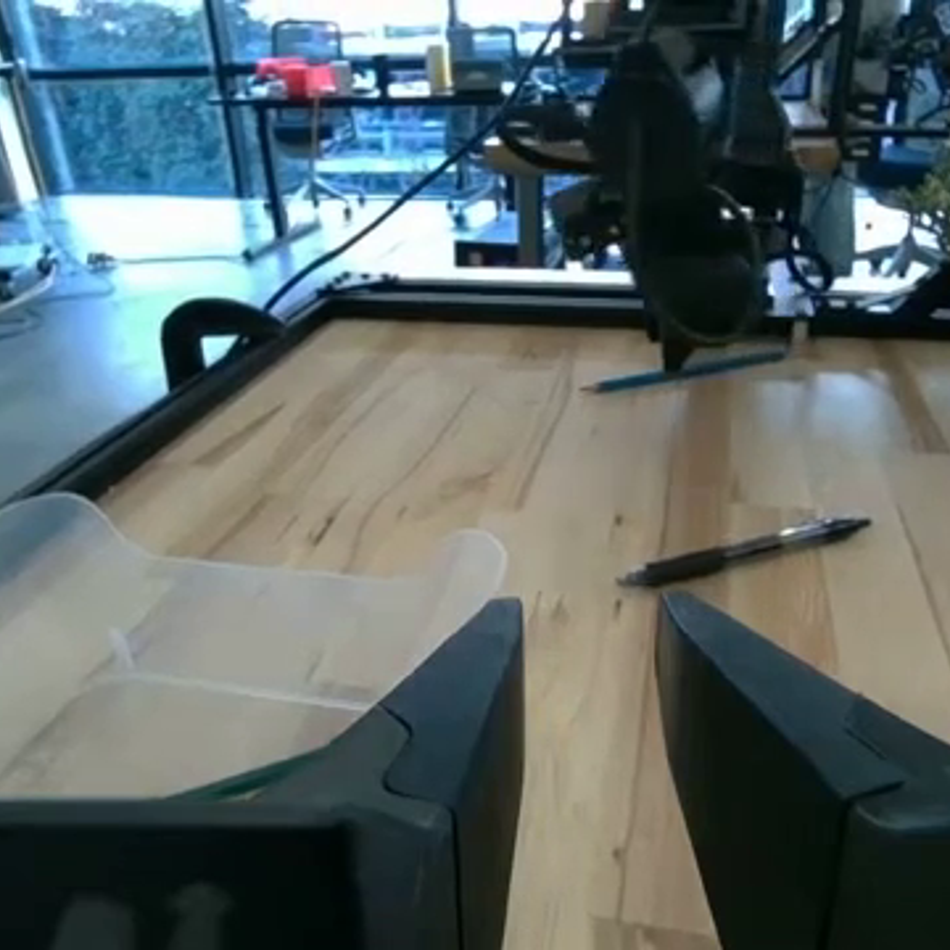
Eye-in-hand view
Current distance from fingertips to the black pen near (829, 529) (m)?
Looks like 0.361 m.
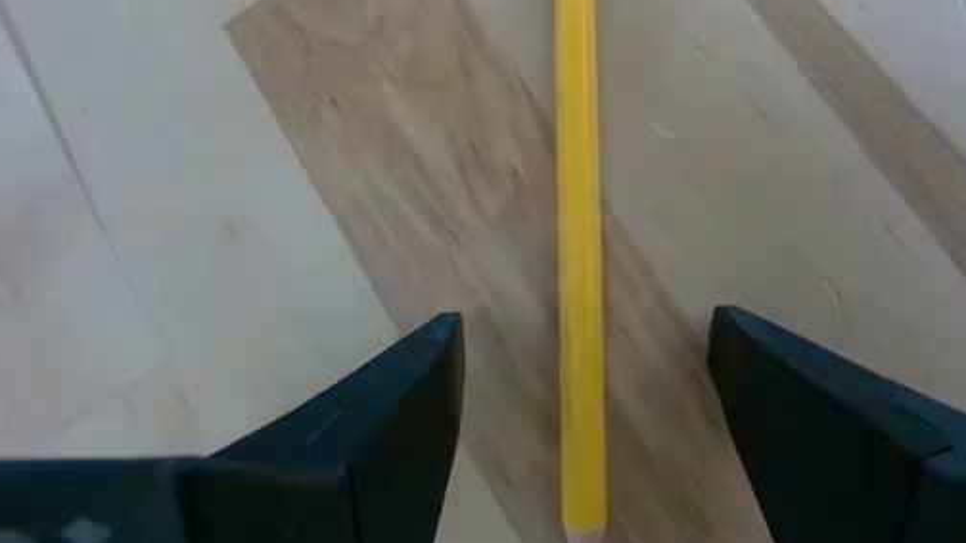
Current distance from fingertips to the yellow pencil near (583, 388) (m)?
Looks like 0.009 m.
